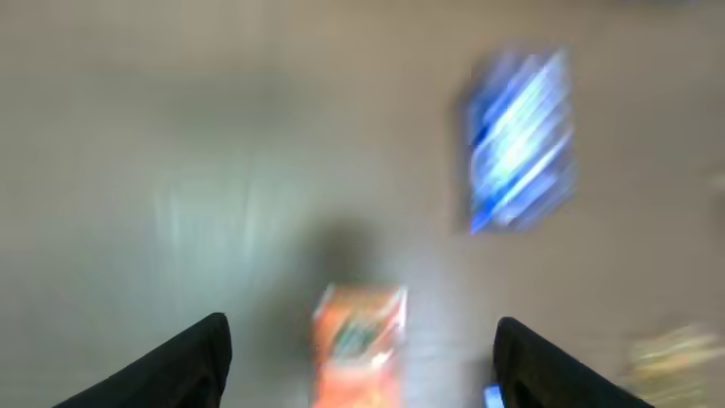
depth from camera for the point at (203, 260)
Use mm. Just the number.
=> 181
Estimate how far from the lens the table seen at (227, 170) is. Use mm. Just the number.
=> 188
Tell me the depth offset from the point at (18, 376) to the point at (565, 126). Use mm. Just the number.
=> 50
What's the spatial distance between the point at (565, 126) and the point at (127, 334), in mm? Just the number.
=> 259
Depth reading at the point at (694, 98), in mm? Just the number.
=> 228
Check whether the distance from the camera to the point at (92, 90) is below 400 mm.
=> Yes.
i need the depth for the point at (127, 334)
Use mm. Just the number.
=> 172
